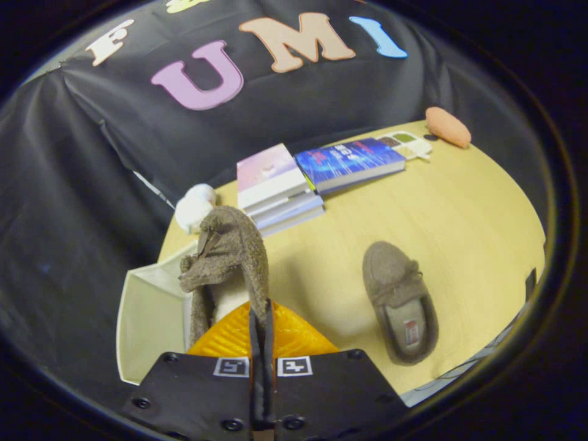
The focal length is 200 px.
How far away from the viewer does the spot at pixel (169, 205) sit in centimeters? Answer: The spot at pixel (169, 205) sits about 80.0 cm away.
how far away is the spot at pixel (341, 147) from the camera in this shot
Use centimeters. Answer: That's 53.9 cm.
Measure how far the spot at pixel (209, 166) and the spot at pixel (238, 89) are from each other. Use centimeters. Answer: Roughly 37.8 cm.
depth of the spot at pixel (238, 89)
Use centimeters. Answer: Looks like 53.9 cm.
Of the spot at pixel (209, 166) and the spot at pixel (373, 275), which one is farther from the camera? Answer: I think the spot at pixel (209, 166).
